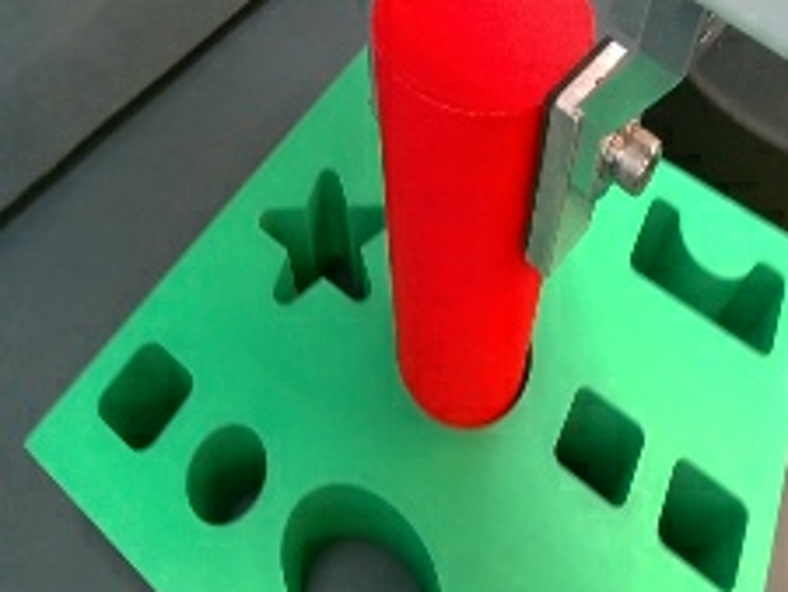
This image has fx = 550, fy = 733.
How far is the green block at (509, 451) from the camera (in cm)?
19.4
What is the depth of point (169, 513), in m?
0.179
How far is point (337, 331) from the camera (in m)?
0.212
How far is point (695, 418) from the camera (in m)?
0.204
